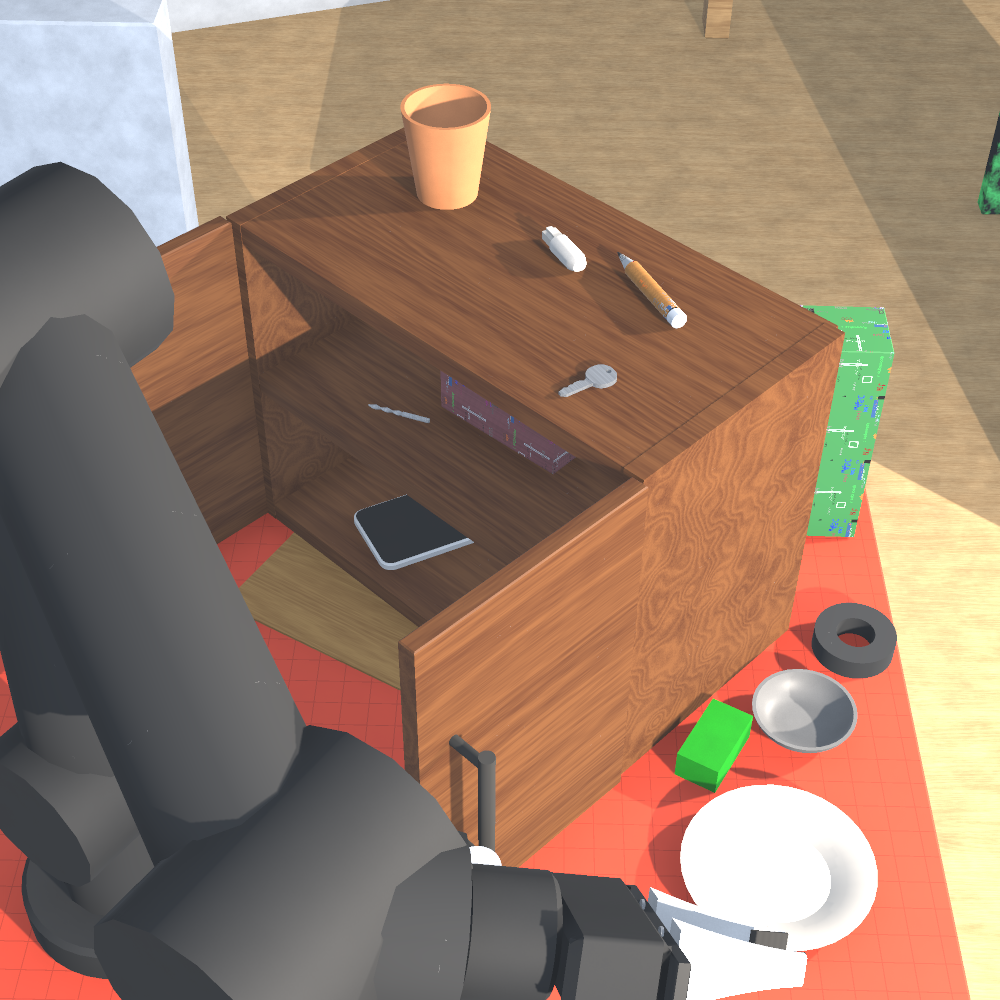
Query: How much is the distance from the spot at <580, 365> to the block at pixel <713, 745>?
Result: approx. 0.33 meters
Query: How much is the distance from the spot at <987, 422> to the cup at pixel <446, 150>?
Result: approx. 1.82 meters
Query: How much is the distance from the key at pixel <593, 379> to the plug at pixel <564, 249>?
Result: approx. 0.14 meters
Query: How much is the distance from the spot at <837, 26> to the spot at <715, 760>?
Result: approx. 2.99 meters
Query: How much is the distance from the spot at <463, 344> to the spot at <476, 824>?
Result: approx. 0.33 meters
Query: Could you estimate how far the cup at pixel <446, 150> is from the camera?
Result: approx. 1.22 meters
